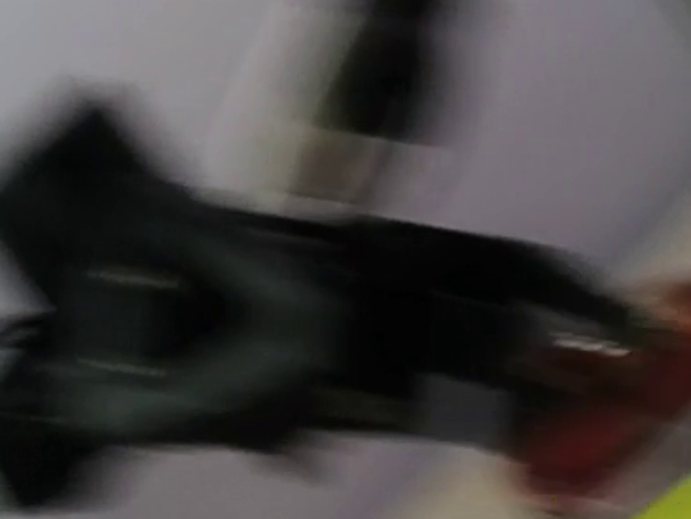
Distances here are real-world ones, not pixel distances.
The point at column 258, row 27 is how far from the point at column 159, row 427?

Approximately 0.557 m

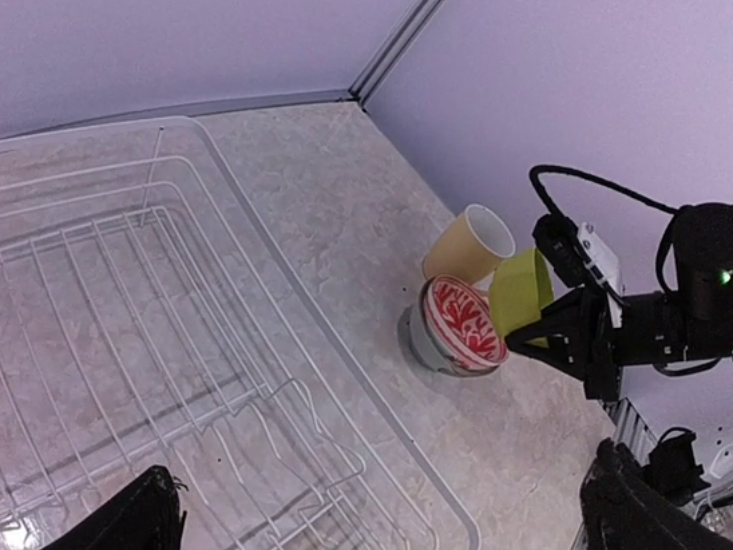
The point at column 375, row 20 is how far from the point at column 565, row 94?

Approximately 0.319 m

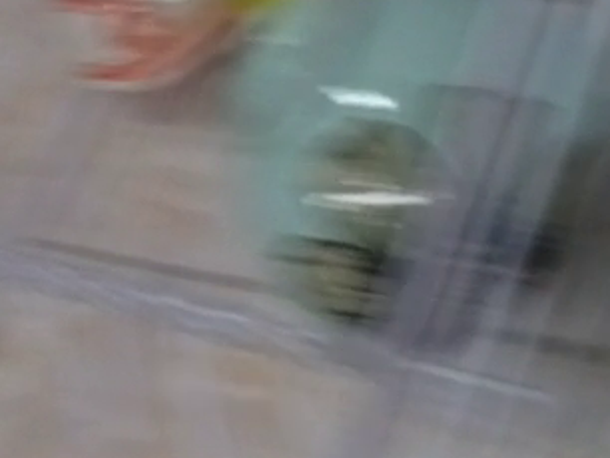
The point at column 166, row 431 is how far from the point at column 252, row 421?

Approximately 0.039 m

